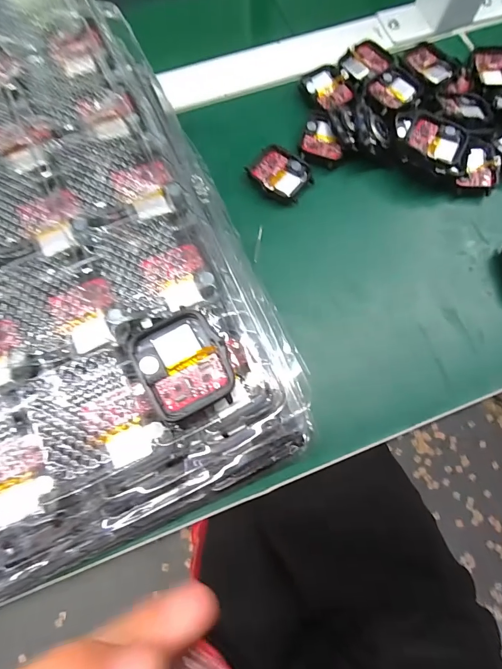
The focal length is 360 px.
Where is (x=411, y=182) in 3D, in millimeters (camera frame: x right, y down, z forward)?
(127, -121, 286)

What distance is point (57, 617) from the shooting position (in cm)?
80.1

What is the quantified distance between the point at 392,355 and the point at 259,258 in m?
0.117

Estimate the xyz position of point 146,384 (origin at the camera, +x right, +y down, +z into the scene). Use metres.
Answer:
(-0.046, 0.022, 0.159)

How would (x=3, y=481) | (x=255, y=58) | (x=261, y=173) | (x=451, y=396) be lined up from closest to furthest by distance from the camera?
1. (x=3, y=481)
2. (x=451, y=396)
3. (x=261, y=173)
4. (x=255, y=58)

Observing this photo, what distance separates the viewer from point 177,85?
30.3cm

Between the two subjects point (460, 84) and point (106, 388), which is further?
point (460, 84)

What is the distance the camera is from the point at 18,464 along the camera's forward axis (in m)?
0.158

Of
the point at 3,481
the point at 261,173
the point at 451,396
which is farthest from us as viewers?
the point at 261,173

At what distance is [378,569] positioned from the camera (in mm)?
312

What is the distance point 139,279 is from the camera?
0.176 m

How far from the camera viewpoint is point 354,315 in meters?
0.264

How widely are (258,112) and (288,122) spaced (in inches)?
1.14

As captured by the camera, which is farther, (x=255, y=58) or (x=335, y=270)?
(x=255, y=58)

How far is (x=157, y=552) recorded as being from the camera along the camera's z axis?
86.3 cm

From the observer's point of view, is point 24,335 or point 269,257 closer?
point 24,335

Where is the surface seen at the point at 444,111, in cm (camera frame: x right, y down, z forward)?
(14.9, -17.2, 27.7)

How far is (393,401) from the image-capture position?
0.835 ft

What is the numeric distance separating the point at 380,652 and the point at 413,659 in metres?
0.024

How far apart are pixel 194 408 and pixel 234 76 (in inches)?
11.71

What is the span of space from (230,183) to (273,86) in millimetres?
105

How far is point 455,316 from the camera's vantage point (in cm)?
26.0

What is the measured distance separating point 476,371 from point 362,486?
0.152 m
